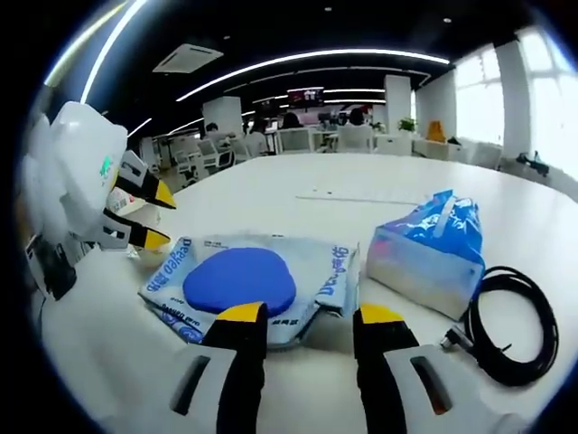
Which one is more distant from the lens: the point at x=431, y=169 or the point at x=452, y=313?
the point at x=431, y=169
depth from camera for the point at x=201, y=124
I need it in feet.
14.6 feet
How much distance separates the camera from the point at x=412, y=140 (feet)?
9.4 feet
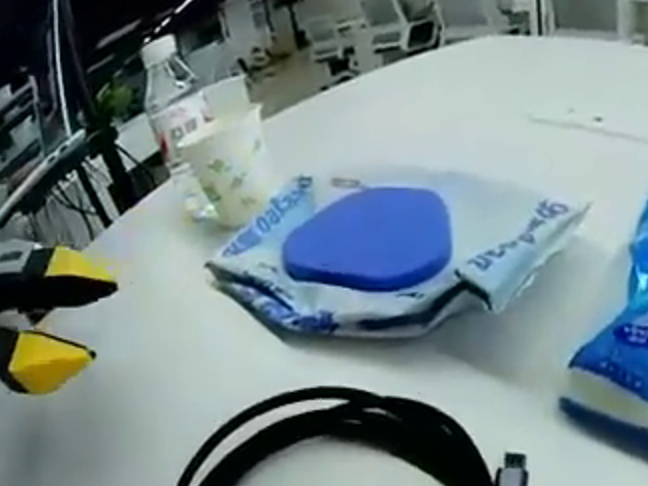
Which one is more distant from the lens: the point at x=489, y=301 or the point at x=523, y=85?
the point at x=523, y=85
depth from camera for the point at x=527, y=165
I need it in feet.
0.9 feet
How much distance separates the camera from the point at x=565, y=481 (feet)?
0.3 feet
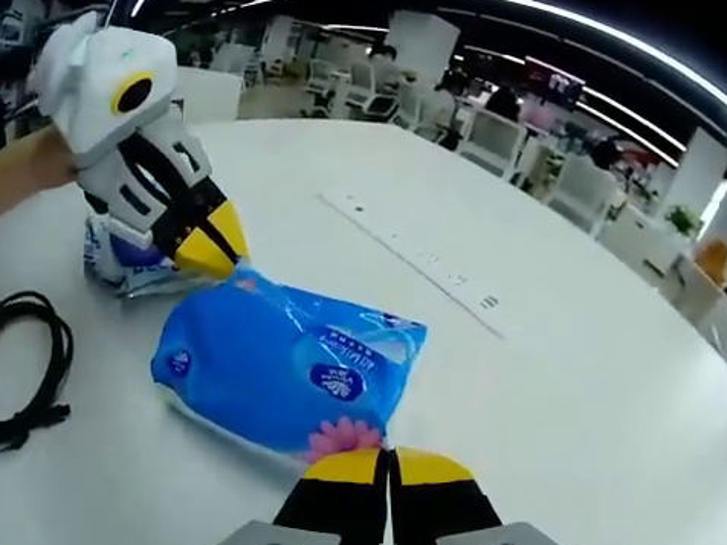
Which one is more distant from the lens: the point at x=503, y=180 or the point at x=484, y=75?
the point at x=484, y=75
depth from camera for the point at x=399, y=249
I need it in feet.
1.2 feet
How much distance separates the camera from the point at x=338, y=460 (feet)?
0.3 feet
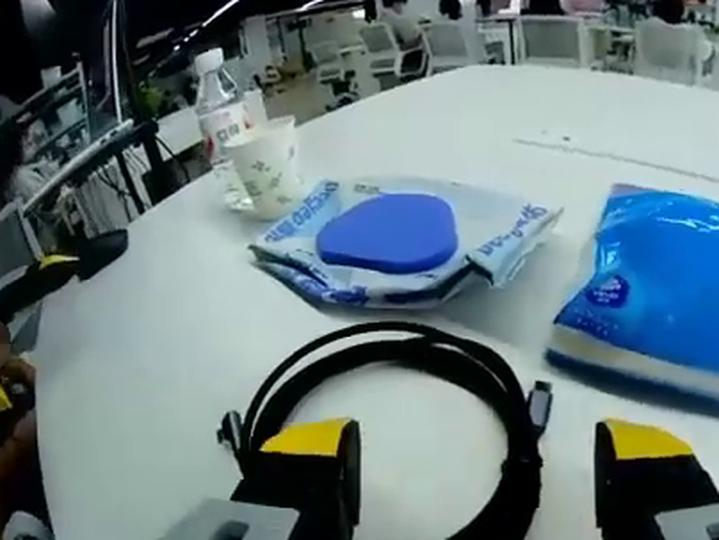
Which one is more distant from the lens: the point at x=451, y=391 or the point at x=289, y=73?
the point at x=289, y=73
depth from camera for the point at x=618, y=325
I need it in feet.
0.4 feet
How much distance separates the camera from the point at x=531, y=31 (feet)?
6.7 feet
